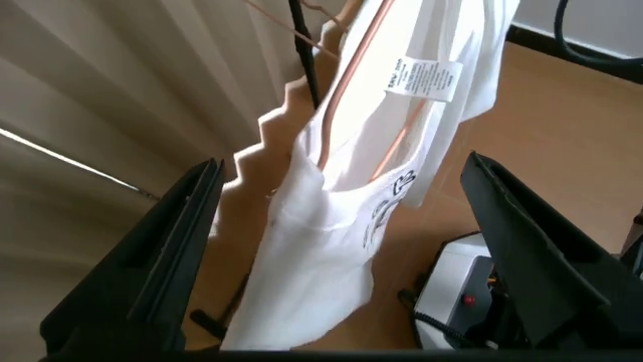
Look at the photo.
The spot at pixel column 185, row 60 is at a depth of 81.1cm.
Out of the spot at pixel column 396, row 331 and the spot at pixel column 521, row 103, the one further from the camera is the spot at pixel column 521, row 103.
Looking through the camera, the spot at pixel column 291, row 108 is about 146.8cm away.
The estimated distance from the spot at pixel column 291, row 108 to the spot at pixel column 639, row 175 is 135.5cm.
The estimated depth of the spot at pixel column 639, row 175 from the camera is 117.4cm.
